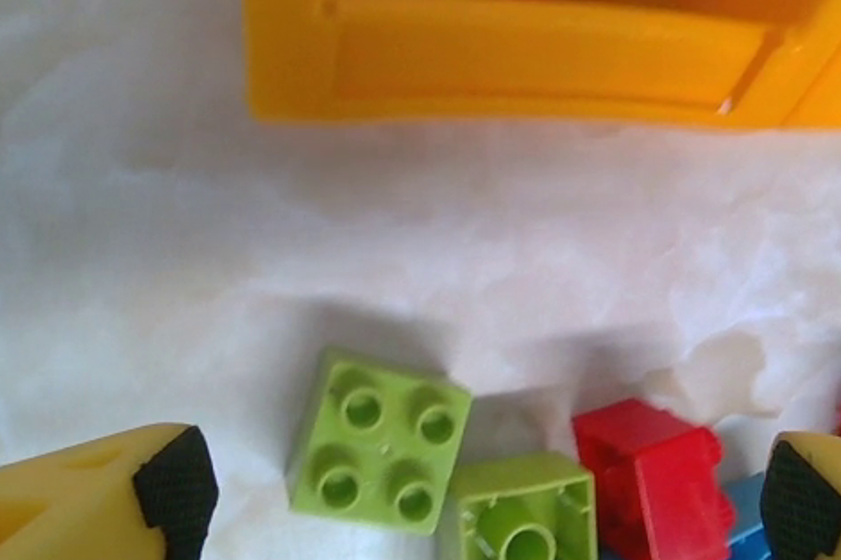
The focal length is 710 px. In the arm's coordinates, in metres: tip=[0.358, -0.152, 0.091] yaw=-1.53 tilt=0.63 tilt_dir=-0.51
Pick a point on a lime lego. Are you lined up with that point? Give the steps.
Lime lego: at (378, 437)
Where the gripper would land if lowered straight down: (388, 387)
Offset right in the image ≈ -0.001 m
Offset up in the image ≈ -0.011 m
Image right, in the arm's axes = (cos(yaw), sin(yaw)) = (cos(-1.53), sin(-1.53)) = (0.041, -0.999)
Image up, in the arm's axes = (-sin(yaw), cos(yaw)) = (0.999, 0.041)
Move = offset right × image right + offset up × image up = -0.001 × (0.041, -0.999) + (-0.011) × (0.999, 0.041) = (-0.011, 0.001) m
Goal = tip + move = (0.358, -0.152) + (-0.011, 0.001) = (0.347, -0.151) m
Length of the move = √((-0.011)² + 0.001²) = 0.011 m
Lined up (within 0.02 m)? 0.011 < 0.02, so yes
